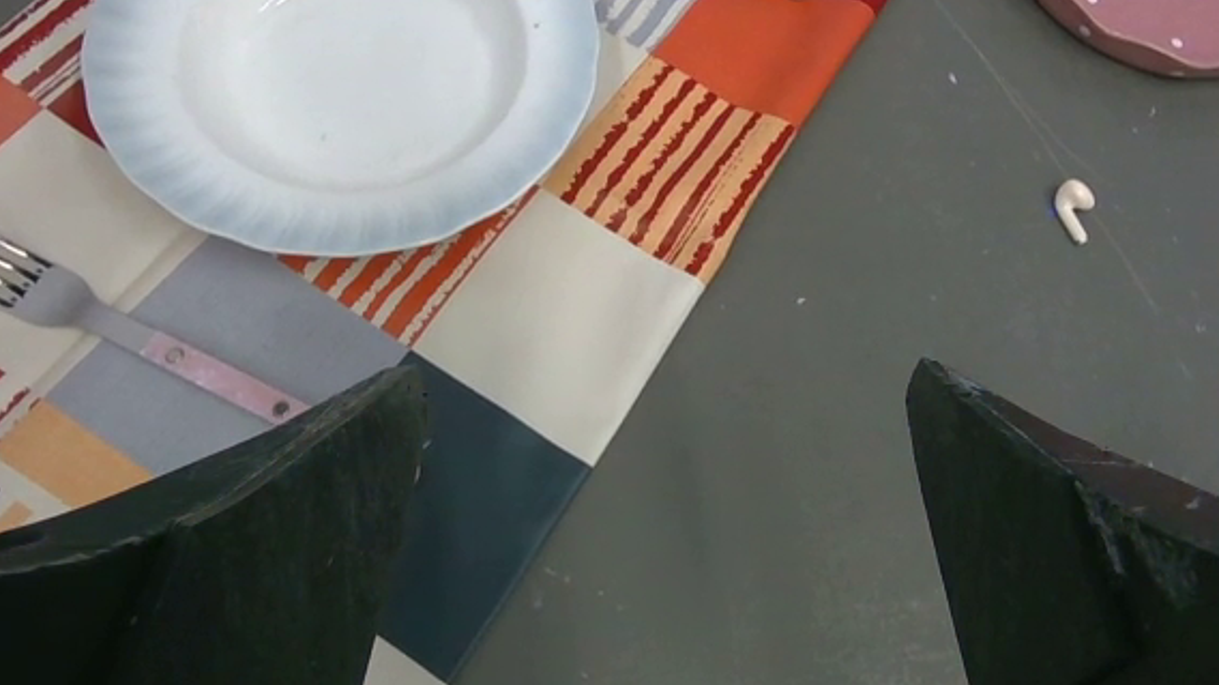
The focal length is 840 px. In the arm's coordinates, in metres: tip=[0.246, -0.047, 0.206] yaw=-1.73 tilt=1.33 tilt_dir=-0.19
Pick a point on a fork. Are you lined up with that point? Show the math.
Fork: pixel (41, 293)
Where the gripper would land if lowered straight down: (600, 550)
Gap right in the image ≈ -0.224 m
Gap up in the image ≈ 0.089 m
Image right, in the arm's axes = (cos(yaw), sin(yaw)) = (cos(-1.73), sin(-1.73)) = (-0.159, -0.987)
Image up, in the arm's axes = (-sin(yaw), cos(yaw)) = (0.987, -0.159)
Move = gap right × image right + gap up × image up = -0.224 × (-0.159, -0.987) + 0.089 × (0.987, -0.159) = (0.123, 0.207) m
Goal = tip + move = (0.246, -0.047) + (0.123, 0.207) = (0.369, 0.160) m
Distance to move = √(0.123² + 0.207²) = 0.241 m
Lined up (within 0.02 m)? 0.241 ≥ 0.02, so no
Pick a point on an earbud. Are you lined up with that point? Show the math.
Earbud: pixel (1071, 196)
Where the gripper would land if lowered straight down: (600, 550)
Gap right in the image ≈ 0.223 m
Gap up in the image ≈ 0.169 m
Image right, in the arm's axes = (cos(yaw), sin(yaw)) = (cos(-1.73), sin(-1.73)) = (-0.159, -0.987)
Image up, in the arm's axes = (-sin(yaw), cos(yaw)) = (0.987, -0.159)
Move = gap right × image right + gap up × image up = 0.223 × (-0.159, -0.987) + 0.169 × (0.987, -0.159) = (0.131, -0.247) m
Goal = tip + move = (0.246, -0.047) + (0.131, -0.247) = (0.377, -0.294) m
Distance to move = √(0.131² + (-0.247)²) = 0.280 m
Lined up (within 0.02 m)? 0.280 ≥ 0.02, so no
